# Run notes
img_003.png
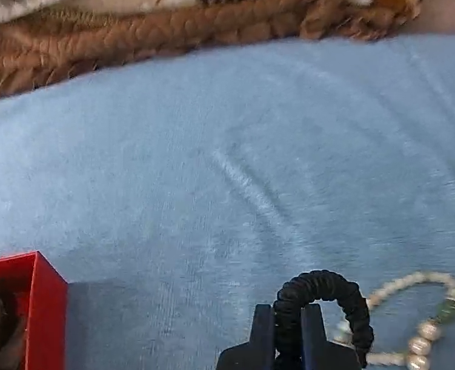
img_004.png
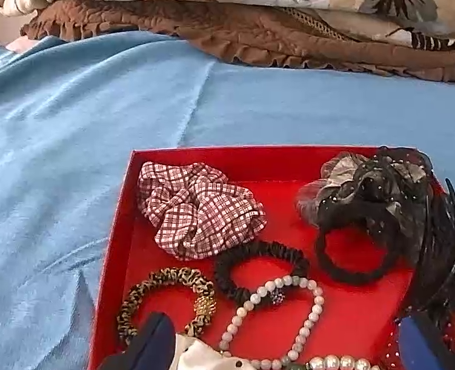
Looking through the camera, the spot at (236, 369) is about 164 mm away.
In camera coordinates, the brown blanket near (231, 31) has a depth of 510 mm.
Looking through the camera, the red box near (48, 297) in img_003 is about 176 mm away.
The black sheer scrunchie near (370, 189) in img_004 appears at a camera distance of 227 mm.
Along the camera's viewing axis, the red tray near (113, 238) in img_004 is 219 mm out.
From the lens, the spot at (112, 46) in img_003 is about 353 mm away.
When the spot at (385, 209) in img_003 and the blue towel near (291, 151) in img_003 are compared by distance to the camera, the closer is the spot at (385, 209) in img_003.
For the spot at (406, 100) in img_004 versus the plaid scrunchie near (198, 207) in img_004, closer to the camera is the plaid scrunchie near (198, 207) in img_004.
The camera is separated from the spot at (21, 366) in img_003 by 139 mm.
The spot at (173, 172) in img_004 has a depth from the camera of 266 mm.
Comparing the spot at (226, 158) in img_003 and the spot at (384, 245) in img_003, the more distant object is the spot at (226, 158) in img_003.
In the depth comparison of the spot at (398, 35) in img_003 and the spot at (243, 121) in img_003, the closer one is the spot at (243, 121) in img_003.
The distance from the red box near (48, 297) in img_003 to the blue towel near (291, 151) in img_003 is 176 mm.
